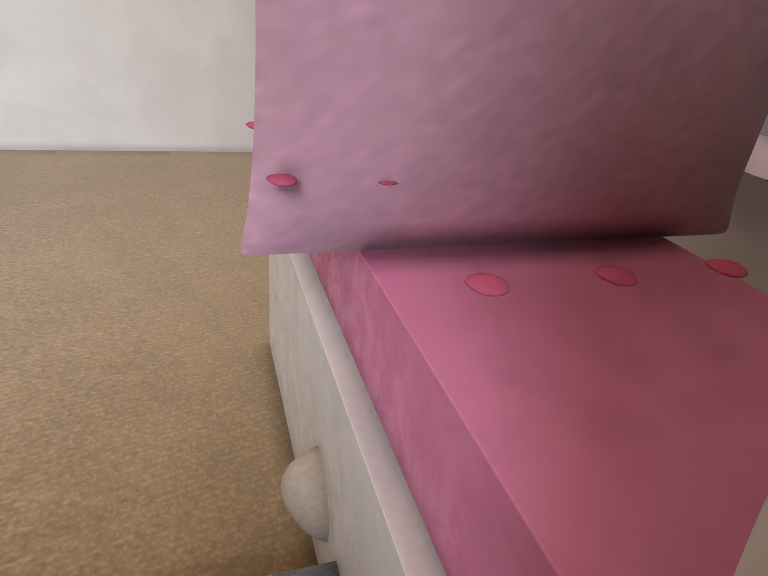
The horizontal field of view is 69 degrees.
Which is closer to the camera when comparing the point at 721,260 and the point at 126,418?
the point at 721,260

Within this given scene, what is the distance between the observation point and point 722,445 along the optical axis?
0.380 metres

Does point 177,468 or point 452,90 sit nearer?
point 452,90

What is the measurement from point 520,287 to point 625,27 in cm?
25.5

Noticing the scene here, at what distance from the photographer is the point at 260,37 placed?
481mm

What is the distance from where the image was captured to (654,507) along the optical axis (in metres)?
0.327

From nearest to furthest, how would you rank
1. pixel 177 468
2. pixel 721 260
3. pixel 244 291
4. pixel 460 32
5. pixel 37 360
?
pixel 721 260
pixel 460 32
pixel 177 468
pixel 37 360
pixel 244 291

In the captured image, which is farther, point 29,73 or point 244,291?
point 29,73

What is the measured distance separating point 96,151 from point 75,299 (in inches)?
57.36

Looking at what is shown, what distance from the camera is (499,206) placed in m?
0.585

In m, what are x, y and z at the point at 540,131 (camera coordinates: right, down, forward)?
(0.149, -0.149, 0.530)

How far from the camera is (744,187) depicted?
110.9cm

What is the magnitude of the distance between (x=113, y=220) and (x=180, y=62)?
3.353 ft

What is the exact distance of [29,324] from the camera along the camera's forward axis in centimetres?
133.3

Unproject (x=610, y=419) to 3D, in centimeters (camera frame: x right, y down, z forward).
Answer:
(16.1, 9.3, 39.5)

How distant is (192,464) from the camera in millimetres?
995

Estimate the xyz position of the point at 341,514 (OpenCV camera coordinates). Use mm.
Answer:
(-50, 264, 648)

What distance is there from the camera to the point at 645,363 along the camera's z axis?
463 millimetres

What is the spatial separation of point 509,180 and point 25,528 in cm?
88.1

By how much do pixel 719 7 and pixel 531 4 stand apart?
0.196 m

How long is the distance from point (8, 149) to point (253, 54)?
118.9 centimetres

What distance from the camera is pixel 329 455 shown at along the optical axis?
27.41 inches

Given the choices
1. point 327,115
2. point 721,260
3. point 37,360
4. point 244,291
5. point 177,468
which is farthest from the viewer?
point 244,291
